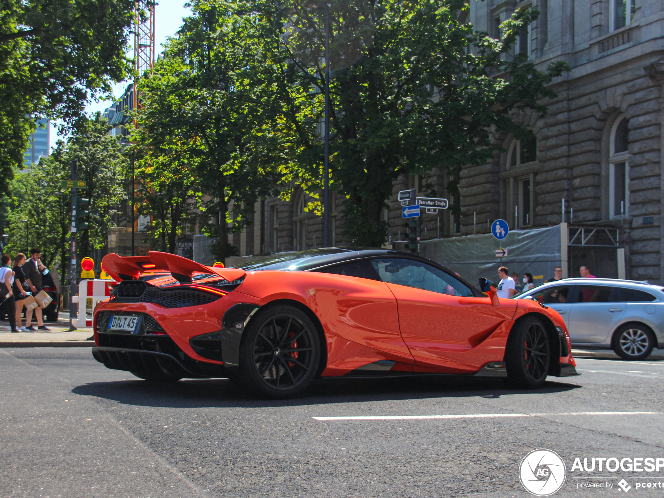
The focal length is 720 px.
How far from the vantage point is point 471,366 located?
21.0 ft

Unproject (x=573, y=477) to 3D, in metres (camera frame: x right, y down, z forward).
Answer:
(1.17, 1.10, 3.50)

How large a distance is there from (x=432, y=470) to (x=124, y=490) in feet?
4.79

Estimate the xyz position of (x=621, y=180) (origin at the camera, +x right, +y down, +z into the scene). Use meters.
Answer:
(9.09, -2.15, 22.70)

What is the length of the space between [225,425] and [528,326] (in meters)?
3.50

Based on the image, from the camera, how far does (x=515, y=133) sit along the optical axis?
23255mm

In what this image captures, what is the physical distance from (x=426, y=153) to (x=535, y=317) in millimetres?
15836

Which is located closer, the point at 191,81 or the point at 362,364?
the point at 362,364

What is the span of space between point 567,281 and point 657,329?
197 cm

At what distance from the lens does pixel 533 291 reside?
15076mm

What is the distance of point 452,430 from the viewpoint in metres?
4.53

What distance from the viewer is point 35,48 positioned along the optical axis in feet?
75.7

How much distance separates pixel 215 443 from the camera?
3965 millimetres

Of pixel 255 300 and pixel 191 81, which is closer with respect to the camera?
pixel 255 300

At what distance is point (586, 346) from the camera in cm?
1484

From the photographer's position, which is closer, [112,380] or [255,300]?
[255,300]

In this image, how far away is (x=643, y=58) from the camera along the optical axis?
21.2 meters

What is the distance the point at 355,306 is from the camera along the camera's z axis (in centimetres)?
581

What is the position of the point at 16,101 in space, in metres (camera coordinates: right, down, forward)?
(-10.83, -5.05, 24.66)

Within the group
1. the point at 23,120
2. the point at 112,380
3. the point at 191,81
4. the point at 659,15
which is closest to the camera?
the point at 112,380

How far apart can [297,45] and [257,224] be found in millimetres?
25684

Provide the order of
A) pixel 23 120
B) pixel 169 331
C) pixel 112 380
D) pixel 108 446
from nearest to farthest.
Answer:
pixel 108 446, pixel 169 331, pixel 112 380, pixel 23 120

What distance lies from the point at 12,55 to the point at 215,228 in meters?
15.7
